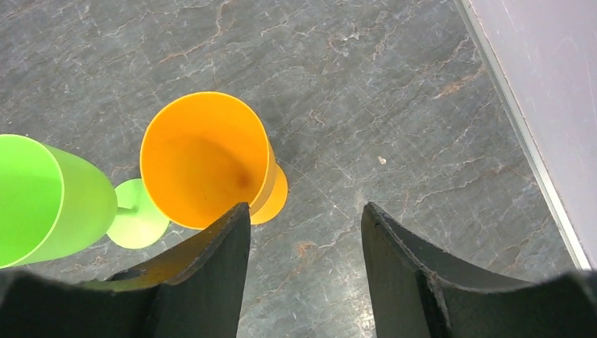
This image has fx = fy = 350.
> How far into the scene is the spot at pixel x=192, y=320, counting from the camera?
7.5 cm
> Is the spot at pixel x=501, y=143 less than 70 cm from the camera? Reply YES or NO.
YES
> Is it the spot at pixel x=208, y=151 or the spot at pixel x=278, y=194 that's closer to the camera?
the spot at pixel x=208, y=151
> Camera distance of the spot at pixel x=179, y=327?
6.8 cm
